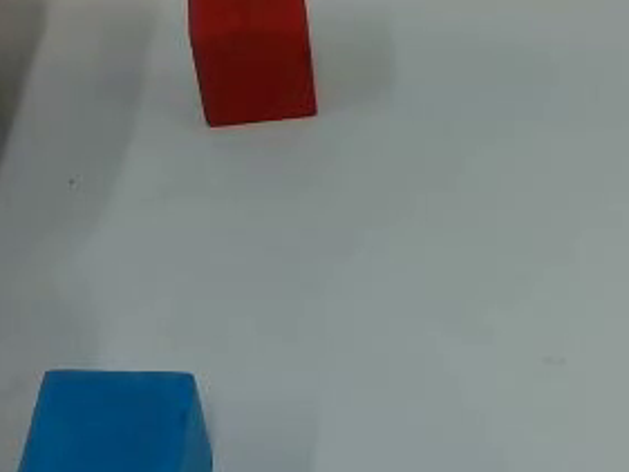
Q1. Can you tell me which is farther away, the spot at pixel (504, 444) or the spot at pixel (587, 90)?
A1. The spot at pixel (587, 90).

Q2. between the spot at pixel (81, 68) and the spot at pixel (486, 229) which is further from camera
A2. The spot at pixel (81, 68).

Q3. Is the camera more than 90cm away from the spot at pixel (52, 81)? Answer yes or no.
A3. No.

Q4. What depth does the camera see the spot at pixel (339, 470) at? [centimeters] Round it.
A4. 46cm.

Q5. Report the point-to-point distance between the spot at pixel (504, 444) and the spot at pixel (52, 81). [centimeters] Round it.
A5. 28cm.

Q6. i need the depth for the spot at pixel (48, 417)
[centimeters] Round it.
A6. 43cm.

